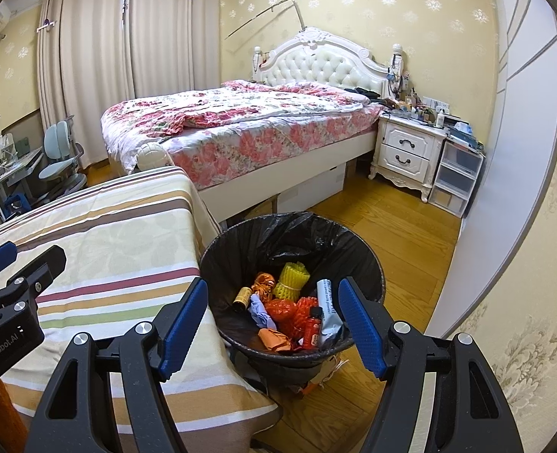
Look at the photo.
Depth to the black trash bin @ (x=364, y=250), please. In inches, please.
14 in
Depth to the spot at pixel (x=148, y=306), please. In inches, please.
7 in
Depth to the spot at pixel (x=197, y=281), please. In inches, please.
4 in
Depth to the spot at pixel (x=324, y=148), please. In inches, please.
48 in
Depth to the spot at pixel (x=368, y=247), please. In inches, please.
14 in
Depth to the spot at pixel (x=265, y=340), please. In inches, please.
12 in
